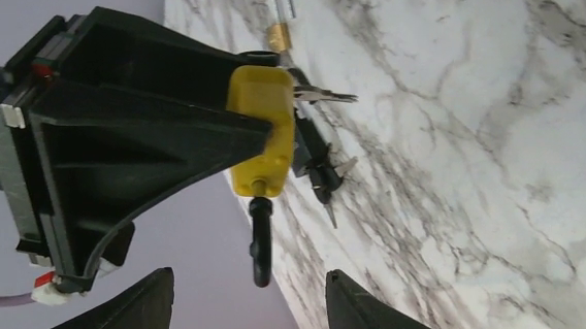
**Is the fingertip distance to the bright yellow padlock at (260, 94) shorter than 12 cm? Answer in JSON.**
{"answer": true}

